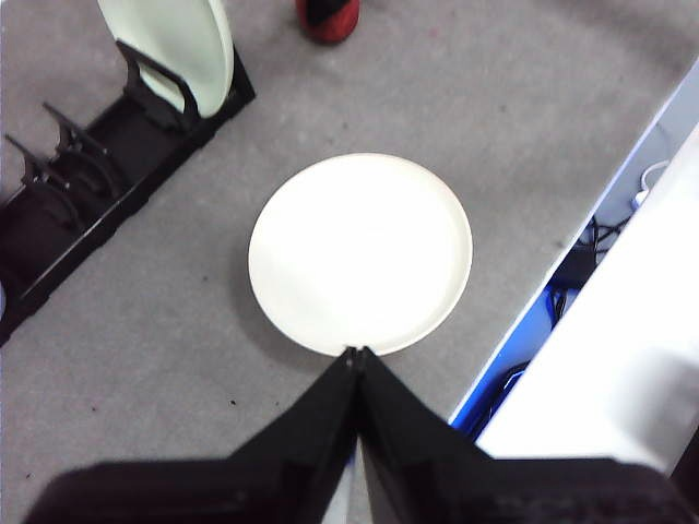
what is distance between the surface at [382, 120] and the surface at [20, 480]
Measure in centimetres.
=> ~47.4 centimetres.
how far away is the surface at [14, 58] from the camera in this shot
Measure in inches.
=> ~25.1 inches.
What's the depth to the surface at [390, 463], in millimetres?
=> ~82 millimetres.
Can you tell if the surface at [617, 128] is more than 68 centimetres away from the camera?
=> No.
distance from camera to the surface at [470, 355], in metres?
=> ~0.420 metres.
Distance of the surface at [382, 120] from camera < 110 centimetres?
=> Yes.
